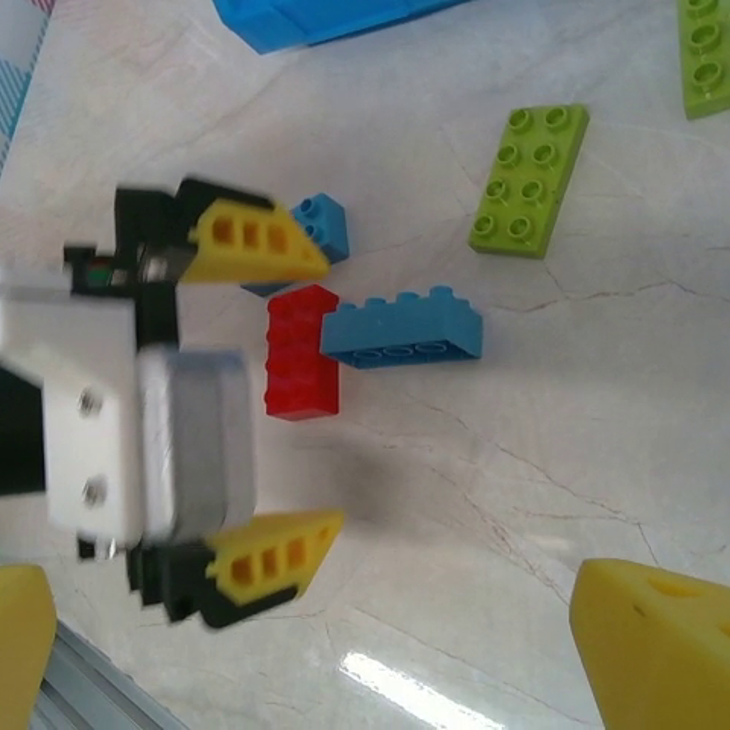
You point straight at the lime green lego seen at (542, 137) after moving 10 cm right and 5 cm up.
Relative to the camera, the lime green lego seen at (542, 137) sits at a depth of 25 cm.
